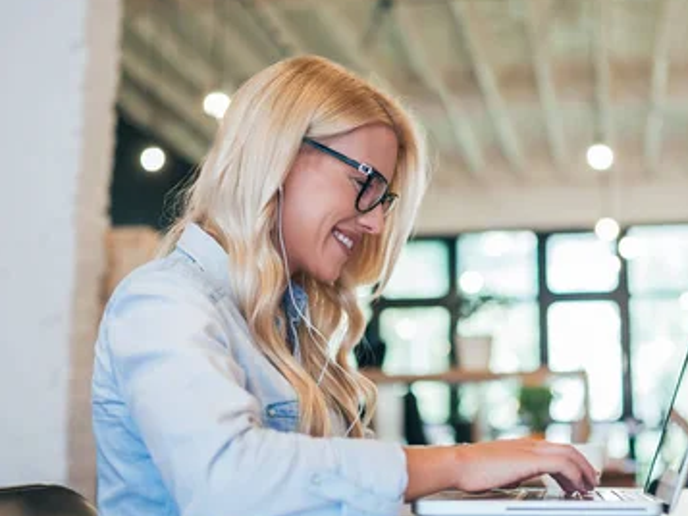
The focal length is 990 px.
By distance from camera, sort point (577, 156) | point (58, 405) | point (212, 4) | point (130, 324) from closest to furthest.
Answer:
point (130, 324) → point (58, 405) → point (212, 4) → point (577, 156)

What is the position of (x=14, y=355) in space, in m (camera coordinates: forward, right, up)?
(3.36, -1.07, -0.32)

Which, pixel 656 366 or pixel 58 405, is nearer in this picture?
pixel 58 405

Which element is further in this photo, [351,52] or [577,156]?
[577,156]

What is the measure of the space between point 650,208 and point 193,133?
4885mm

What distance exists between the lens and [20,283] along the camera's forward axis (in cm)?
338

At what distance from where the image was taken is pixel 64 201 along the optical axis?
134 inches

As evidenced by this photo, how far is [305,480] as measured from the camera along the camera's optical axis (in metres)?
1.01

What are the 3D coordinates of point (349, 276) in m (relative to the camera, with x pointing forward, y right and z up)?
(1.72, 0.01, -0.03)

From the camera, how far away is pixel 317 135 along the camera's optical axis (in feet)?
4.65

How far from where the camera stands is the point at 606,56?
7135 mm

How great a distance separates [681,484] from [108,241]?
2.88m

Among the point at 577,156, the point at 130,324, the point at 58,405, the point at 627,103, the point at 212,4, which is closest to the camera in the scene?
the point at 130,324

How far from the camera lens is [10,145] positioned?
11.4 ft

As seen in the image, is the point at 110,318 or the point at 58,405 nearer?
the point at 110,318

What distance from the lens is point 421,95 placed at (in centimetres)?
835

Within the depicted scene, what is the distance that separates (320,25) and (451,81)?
1.34m

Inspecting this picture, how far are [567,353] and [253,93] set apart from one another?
974cm

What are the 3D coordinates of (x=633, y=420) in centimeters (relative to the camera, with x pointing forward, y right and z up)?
(924, 275, -155)

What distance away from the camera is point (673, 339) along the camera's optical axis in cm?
1047

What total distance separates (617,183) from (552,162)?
0.83 metres

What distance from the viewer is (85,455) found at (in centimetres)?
341

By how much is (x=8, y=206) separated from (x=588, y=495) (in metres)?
2.69
